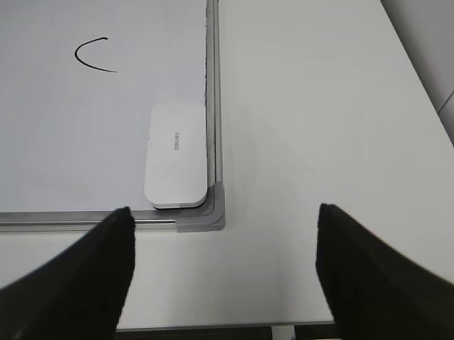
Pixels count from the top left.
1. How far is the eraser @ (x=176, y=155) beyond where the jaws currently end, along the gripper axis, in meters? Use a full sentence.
Depth-wise, along the approach, the eraser @ (x=176, y=155) lies in front of the fingers by 0.245 m.
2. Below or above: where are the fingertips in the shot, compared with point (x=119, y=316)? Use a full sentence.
In the shot, the fingertips are above point (x=119, y=316).
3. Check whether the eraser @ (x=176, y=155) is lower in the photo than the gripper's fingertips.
No.
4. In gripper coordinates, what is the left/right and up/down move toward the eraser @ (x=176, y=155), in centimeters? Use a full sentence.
It's 4.9 cm left and 8.1 cm down in the gripper's frame.
